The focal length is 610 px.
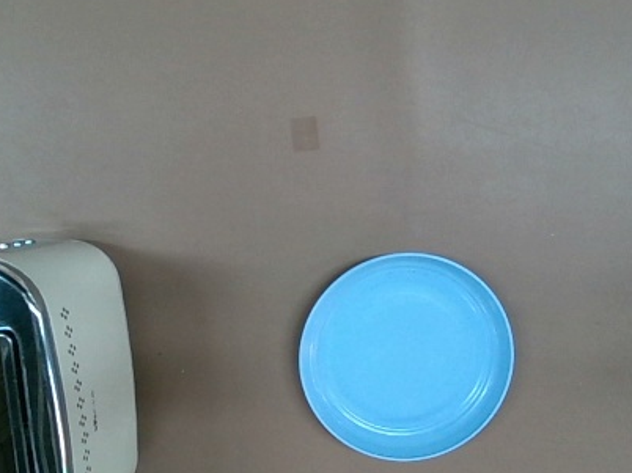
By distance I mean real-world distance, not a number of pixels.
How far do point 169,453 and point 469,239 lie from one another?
0.354 m

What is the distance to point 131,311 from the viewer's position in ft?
1.858

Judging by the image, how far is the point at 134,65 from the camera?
1.807 ft

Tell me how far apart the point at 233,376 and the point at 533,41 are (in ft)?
1.347

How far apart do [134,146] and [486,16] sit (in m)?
0.334

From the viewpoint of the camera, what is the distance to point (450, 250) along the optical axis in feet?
1.870

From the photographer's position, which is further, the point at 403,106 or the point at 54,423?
the point at 403,106

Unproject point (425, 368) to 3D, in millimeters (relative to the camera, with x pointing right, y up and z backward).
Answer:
(103, -125, -570)

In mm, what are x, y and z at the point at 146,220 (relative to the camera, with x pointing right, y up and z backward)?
(-155, 14, -561)

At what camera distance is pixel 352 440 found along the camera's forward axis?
22.13 inches

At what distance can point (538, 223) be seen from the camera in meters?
0.570

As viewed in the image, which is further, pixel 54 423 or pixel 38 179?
pixel 38 179

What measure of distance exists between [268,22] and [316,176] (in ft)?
0.461

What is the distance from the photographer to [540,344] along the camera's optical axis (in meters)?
0.579

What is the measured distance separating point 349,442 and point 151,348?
0.207 metres

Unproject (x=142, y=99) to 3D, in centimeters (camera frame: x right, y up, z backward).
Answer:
(-15.5, 12.1, -55.3)

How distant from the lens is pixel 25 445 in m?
0.395

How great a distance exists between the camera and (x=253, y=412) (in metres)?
0.577

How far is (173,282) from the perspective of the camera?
0.566 metres

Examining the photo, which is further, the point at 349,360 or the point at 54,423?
the point at 349,360

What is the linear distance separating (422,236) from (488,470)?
0.243 m
